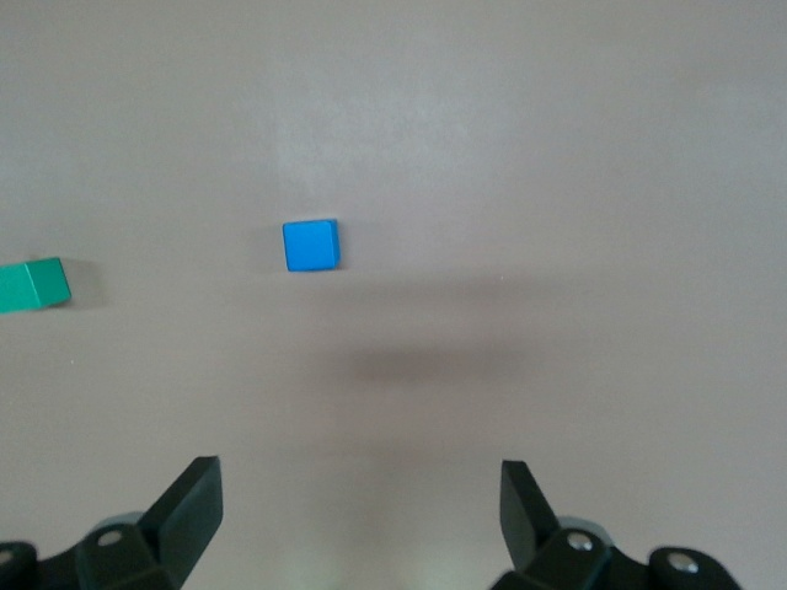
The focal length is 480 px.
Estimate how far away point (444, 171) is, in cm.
51.4
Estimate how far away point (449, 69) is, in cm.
49.2
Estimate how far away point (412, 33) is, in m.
0.486
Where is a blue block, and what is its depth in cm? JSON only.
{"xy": [312, 248], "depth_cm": 48.4}
